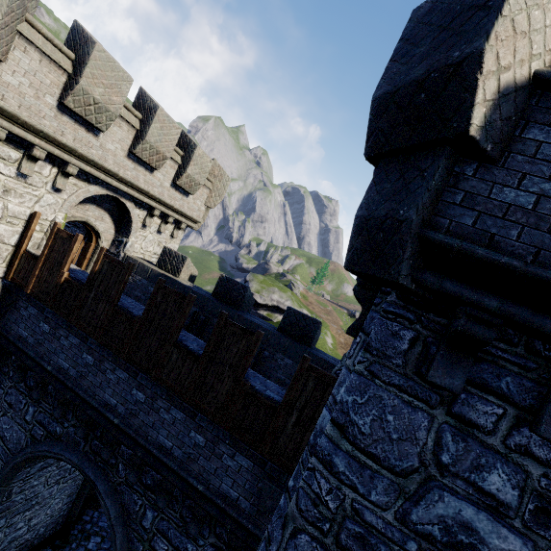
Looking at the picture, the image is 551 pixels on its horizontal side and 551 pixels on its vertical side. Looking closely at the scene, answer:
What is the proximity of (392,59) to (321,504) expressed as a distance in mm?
5236

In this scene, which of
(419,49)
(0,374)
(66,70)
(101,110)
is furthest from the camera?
(0,374)

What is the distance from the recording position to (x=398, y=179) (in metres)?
3.36

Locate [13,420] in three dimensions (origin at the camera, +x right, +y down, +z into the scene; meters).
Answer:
(-8.09, 4.49, 9.16)

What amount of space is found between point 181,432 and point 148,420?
3.08ft

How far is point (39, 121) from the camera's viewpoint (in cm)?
801

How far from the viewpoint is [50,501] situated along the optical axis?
1125cm

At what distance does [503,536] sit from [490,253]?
2.72m

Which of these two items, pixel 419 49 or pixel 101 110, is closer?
pixel 419 49

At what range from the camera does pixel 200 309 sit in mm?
11364

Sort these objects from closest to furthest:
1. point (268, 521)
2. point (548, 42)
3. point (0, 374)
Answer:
1. point (548, 42)
2. point (268, 521)
3. point (0, 374)

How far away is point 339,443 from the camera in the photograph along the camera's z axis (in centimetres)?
350

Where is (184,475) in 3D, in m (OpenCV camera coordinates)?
(-2.08, 4.53, 6.79)

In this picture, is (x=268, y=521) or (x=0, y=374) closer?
(x=268, y=521)

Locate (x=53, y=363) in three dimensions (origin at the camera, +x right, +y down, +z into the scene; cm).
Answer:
(-624, 246, 839)

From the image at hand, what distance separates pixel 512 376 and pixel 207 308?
9.53 m

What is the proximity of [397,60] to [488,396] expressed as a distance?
3818mm

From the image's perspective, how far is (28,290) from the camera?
8.63m

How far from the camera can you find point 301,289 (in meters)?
71.3

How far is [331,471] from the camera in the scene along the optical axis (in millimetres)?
3468

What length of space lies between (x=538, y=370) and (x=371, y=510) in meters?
2.24

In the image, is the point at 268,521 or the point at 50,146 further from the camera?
the point at 50,146

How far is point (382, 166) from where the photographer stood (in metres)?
3.69
